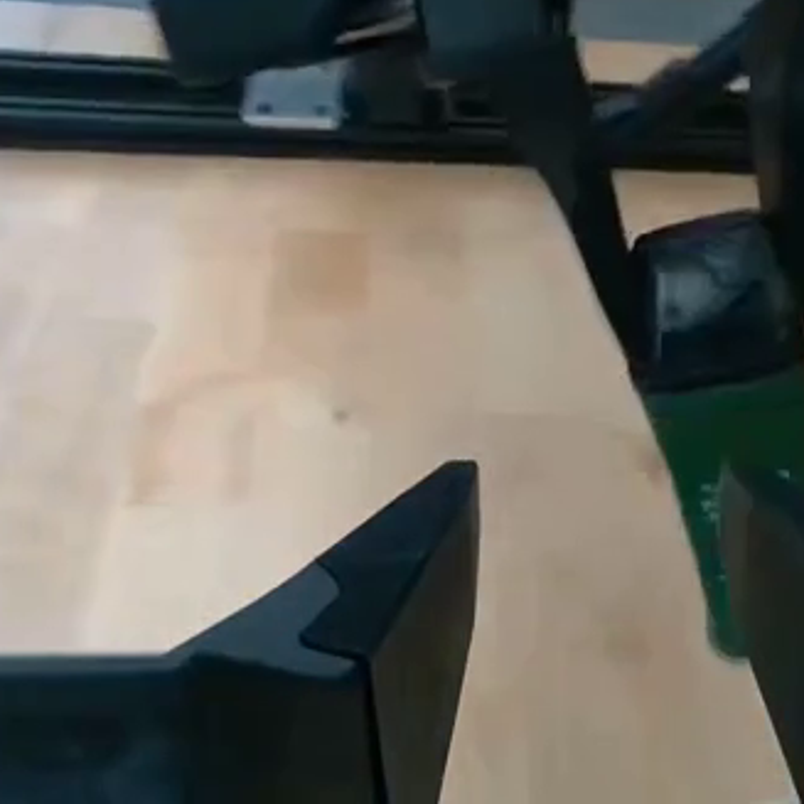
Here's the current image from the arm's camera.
The horizontal offset in the image from the tool tip to the green label located at (736, 424) is 0.03 m to the right.
The forward offset of the green label located at (736, 424) from the gripper's fingertips along the tool axis is 0.03 m.
